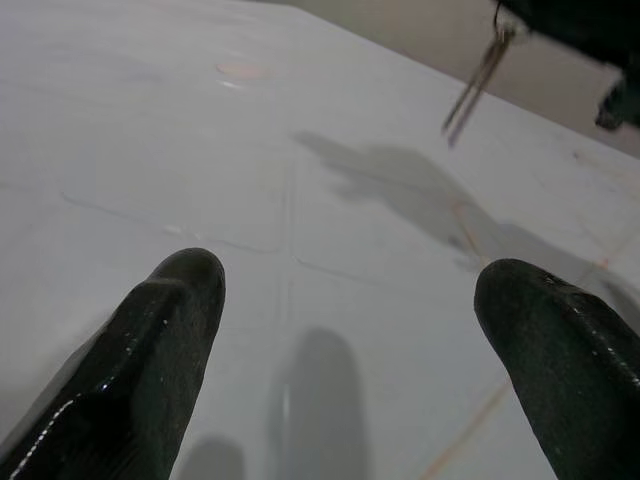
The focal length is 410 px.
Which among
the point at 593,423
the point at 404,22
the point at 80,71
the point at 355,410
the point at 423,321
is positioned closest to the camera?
the point at 593,423

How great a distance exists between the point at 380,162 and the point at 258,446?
0.224 m

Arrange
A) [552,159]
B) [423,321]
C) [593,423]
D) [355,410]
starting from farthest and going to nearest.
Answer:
1. [552,159]
2. [423,321]
3. [355,410]
4. [593,423]

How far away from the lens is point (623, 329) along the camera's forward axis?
0.067 metres

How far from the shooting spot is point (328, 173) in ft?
0.877

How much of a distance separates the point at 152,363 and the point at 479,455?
0.375 feet

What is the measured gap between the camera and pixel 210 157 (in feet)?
0.821

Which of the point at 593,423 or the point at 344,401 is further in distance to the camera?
the point at 344,401

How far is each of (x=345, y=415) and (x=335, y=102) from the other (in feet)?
1.063

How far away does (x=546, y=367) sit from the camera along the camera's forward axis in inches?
2.99

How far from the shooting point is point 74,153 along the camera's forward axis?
221 mm

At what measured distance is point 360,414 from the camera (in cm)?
13.3

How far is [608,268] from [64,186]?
312 mm

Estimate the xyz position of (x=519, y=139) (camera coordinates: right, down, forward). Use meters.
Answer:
(0.213, -0.109, 0.438)

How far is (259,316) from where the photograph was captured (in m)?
0.156

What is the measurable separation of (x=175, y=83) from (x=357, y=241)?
237 millimetres

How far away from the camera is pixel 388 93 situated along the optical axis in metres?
0.464

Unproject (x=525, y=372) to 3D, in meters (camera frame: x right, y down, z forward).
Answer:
(0.041, 0.027, 0.083)

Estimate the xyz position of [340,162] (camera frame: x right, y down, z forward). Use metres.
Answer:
(0.011, -0.054, 0.284)

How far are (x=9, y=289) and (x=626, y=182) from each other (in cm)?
51.6

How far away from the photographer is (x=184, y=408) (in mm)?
77

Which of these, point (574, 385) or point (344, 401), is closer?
point (574, 385)
